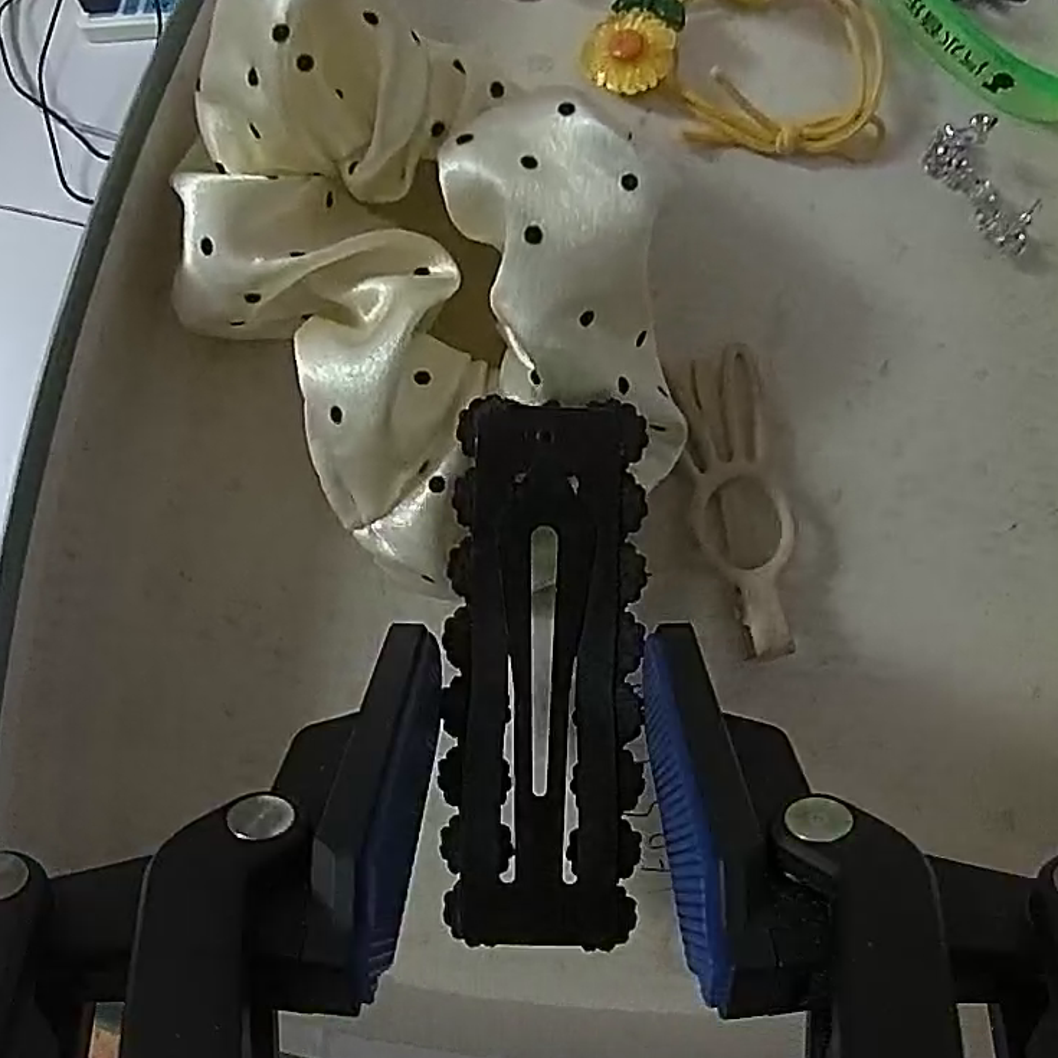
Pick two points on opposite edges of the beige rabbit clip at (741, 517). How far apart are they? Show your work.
True span ≈ 5.3 cm
Opposite edges: (705, 364), (774, 657)
Apparent span = sqrt((774 - 705)^2 + (657 - 364)^2) = 301 px
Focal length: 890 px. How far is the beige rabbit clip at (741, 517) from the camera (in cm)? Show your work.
Distance = focal length * true span / apparent span = 890 * 5.3 / 301 = 15.7 cm
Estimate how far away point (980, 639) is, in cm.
15.4
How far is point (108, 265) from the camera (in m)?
0.125
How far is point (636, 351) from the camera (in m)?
0.134
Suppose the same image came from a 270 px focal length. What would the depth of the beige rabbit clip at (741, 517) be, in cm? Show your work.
Distance = focal length * true span / apparent span = 270 * 5.3 / 301 = 4.8 cm
